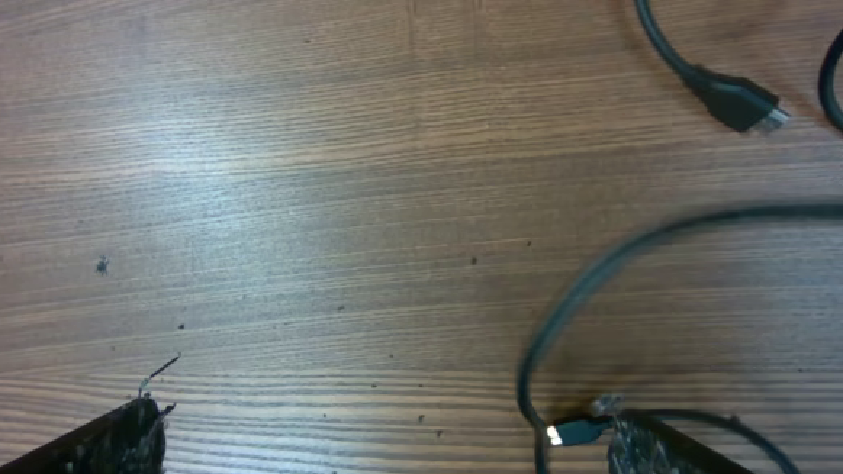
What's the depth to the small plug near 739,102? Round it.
It's about 0.24 m away.
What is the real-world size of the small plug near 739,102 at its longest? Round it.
I'd say 0.05 m.
